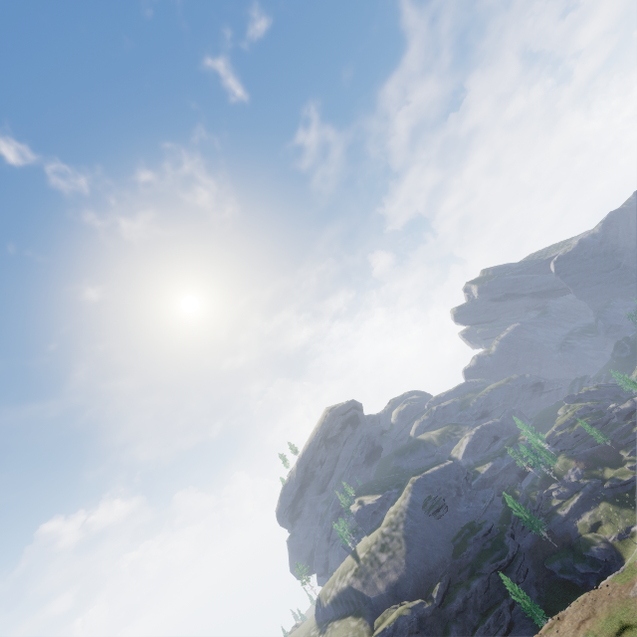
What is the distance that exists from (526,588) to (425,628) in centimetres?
2776

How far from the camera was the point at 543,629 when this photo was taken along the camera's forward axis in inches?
1570

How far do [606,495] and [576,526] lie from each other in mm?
10749

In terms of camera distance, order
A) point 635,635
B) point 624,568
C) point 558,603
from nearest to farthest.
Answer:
point 635,635 → point 624,568 → point 558,603

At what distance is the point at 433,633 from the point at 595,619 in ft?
165

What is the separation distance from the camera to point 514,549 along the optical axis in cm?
7800

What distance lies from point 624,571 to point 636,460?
192 ft

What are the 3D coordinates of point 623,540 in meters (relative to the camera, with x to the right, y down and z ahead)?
(67.29, 49.07, 70.25)

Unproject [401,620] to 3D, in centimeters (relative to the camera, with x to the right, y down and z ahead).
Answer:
(1827, 6639, 7000)

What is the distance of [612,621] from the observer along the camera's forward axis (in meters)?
34.1

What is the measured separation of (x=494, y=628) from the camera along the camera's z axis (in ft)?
226

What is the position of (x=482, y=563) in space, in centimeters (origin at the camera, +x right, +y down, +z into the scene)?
(4045, 6061, 7869)

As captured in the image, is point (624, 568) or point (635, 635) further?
point (624, 568)

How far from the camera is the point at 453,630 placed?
229 ft

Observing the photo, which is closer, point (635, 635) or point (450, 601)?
point (635, 635)

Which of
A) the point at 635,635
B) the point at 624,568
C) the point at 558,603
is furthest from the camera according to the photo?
the point at 558,603

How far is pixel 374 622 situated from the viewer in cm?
7556

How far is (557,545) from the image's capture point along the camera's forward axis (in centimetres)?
7950

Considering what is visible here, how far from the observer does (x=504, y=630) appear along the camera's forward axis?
68500mm

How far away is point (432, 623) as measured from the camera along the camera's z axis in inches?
2817

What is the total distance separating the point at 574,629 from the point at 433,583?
170ft

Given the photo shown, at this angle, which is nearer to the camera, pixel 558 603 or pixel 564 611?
pixel 564 611

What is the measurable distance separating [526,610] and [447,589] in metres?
17.3
